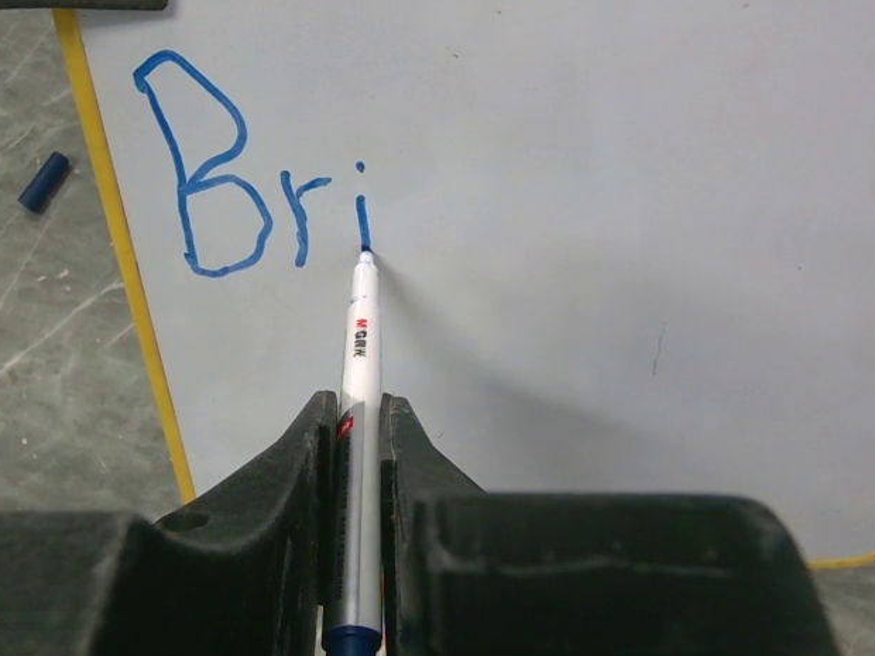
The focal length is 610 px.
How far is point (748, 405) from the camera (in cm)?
24.9
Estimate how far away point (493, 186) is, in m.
0.20
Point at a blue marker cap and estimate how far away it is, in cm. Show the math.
Location: (54, 169)
Edges: (27, 209), (65, 157)
Apparent span = √((65 − 27)² + (209 − 157)²) = 64 px
Physical span ≈ 4.1 cm
Depth = focal length × physical span / apparent span = 610 × 4.1 / 64 = 39.1 cm
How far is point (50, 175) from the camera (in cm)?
38.8
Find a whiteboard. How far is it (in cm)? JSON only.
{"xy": [665, 182], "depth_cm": 19.6}
